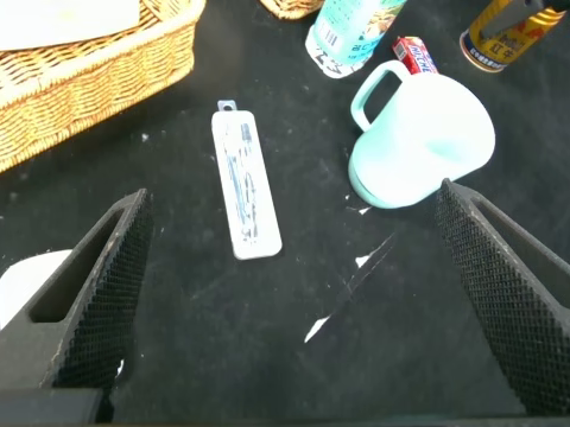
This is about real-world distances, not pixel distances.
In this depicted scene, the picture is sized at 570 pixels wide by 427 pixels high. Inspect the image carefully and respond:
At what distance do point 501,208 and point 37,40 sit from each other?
0.436 meters

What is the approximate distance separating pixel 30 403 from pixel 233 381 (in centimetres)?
21.7

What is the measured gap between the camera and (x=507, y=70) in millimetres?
475

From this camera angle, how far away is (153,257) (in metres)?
0.270

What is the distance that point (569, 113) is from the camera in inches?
18.84

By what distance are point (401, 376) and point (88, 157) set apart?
0.290m

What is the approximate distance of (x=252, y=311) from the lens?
0.278 m

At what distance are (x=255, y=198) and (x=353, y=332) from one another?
128 mm

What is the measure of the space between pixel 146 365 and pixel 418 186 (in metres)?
0.230

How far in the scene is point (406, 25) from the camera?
452mm

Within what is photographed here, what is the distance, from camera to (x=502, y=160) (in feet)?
1.367

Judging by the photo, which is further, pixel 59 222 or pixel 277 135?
pixel 277 135

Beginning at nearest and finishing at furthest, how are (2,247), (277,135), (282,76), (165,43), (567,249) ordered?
(2,247) < (165,43) < (277,135) < (282,76) < (567,249)

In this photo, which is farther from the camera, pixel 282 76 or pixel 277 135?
pixel 282 76

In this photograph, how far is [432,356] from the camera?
1.016ft

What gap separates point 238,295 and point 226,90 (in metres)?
0.182

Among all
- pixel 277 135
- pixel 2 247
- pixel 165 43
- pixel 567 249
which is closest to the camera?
pixel 2 247

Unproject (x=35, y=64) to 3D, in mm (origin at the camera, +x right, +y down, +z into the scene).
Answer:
(-194, -115, 283)

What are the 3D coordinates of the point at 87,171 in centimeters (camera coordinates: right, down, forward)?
(-14.7, -3.1, 27.7)

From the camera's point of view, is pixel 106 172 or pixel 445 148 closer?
pixel 106 172

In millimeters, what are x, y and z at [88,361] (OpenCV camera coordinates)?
(-39, 29, 73)

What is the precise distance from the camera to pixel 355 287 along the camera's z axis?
0.310 metres

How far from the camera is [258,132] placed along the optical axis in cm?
33.6
